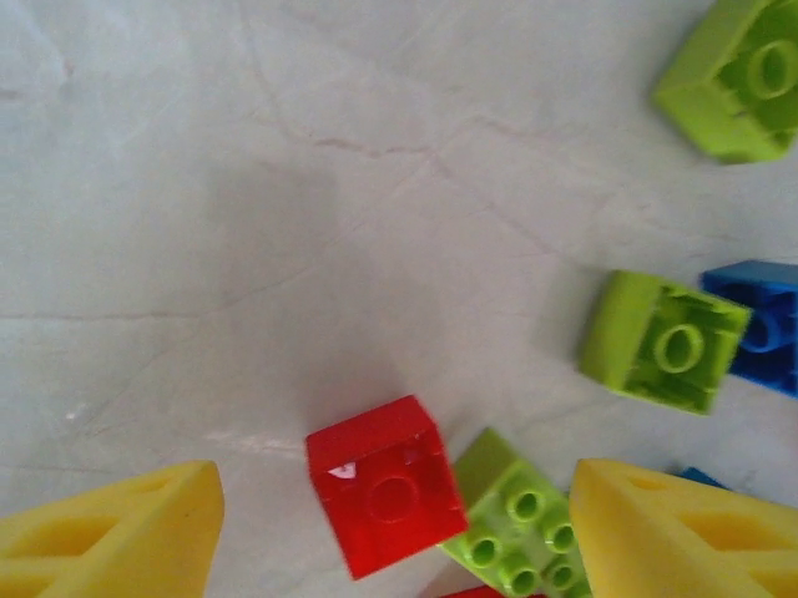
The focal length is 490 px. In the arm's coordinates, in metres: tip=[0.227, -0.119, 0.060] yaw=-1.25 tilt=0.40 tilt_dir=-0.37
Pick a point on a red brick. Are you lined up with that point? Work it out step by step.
Red brick: at (388, 484)
Spot straight below the gripper: (363, 426)
Gap right in the image ≈ 0.004 m
Gap up in the image ≈ -0.013 m
Image right, in the arm's axes = (cos(yaw), sin(yaw)) = (cos(-1.25), sin(-1.25)) = (0.315, -0.949)
Image up, in the arm's axes = (-sin(yaw), cos(yaw)) = (0.949, 0.315)
Move = gap right * image right + gap up * image up = 0.004 * (0.315, -0.949) + (-0.013) * (0.949, 0.315) = (-0.011, -0.008) m
Goal = tip + move = (0.227, -0.119) + (-0.011, -0.008) = (0.216, -0.127) m
Distance to move = sqrt((-0.011)^2 + (-0.008)^2) = 0.014 m
Lined up (within 0.02 m)? 0.014 < 0.02, so yes
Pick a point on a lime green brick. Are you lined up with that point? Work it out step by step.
Lime green brick: at (518, 525)
Spot straight below the gripper: (363, 426)
Gap right in the image ≈ 0.040 m
Gap up in the image ≈ -0.031 m
Image right, in the arm's axes = (cos(yaw), sin(yaw)) = (cos(-1.25), sin(-1.25)) = (0.315, -0.949)
Image up, in the arm's axes = (-sin(yaw), cos(yaw)) = (0.949, 0.315)
Move = gap right * image right + gap up * image up = 0.040 * (0.315, -0.949) + (-0.031) * (0.949, 0.315) = (-0.017, -0.048) m
Goal = tip + move = (0.227, -0.119) + (-0.017, -0.048) = (0.210, -0.167) m
Distance to move = sqrt((-0.017)^2 + (-0.048)^2) = 0.051 m
Lined up (within 0.02 m)? 0.051 >= 0.02, so no
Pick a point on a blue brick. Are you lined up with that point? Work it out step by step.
Blue brick: at (763, 327)
Spot straight below the gripper: (363, 426)
Gap right in the image ≈ 0.113 m
Gap up in the image ≈ 0.019 m
Image right, in the arm's axes = (cos(yaw), sin(yaw)) = (cos(-1.25), sin(-1.25)) = (0.315, -0.949)
Image up, in the arm's axes = (-sin(yaw), cos(yaw)) = (0.949, 0.315)
Move = gap right * image right + gap up * image up = 0.113 * (0.315, -0.949) + 0.019 * (0.949, 0.315) = (0.054, -0.101) m
Goal = tip + move = (0.227, -0.119) + (0.054, -0.101) = (0.281, -0.220) m
Distance to move = sqrt(0.054^2 + (-0.101)^2) = 0.115 m
Lined up (within 0.02 m)? 0.115 >= 0.02, so no
